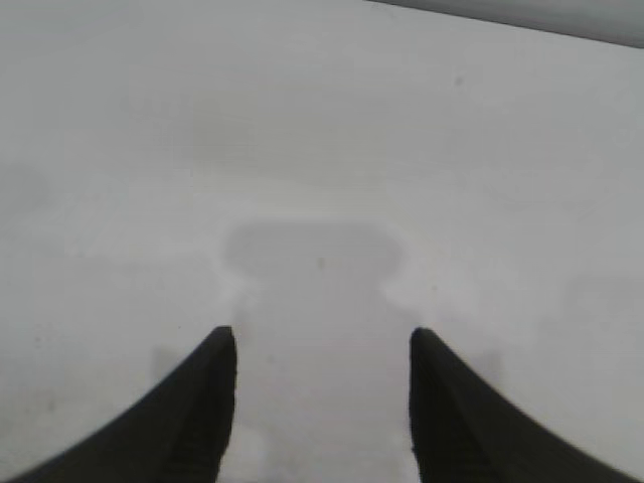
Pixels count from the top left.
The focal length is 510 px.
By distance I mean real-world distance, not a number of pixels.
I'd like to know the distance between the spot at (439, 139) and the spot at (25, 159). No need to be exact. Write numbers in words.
nineteen centimetres
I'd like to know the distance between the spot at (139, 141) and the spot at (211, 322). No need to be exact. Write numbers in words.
nine centimetres
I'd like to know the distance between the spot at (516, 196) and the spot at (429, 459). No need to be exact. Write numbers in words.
fifteen centimetres
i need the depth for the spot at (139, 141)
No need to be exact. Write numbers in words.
twenty-three centimetres
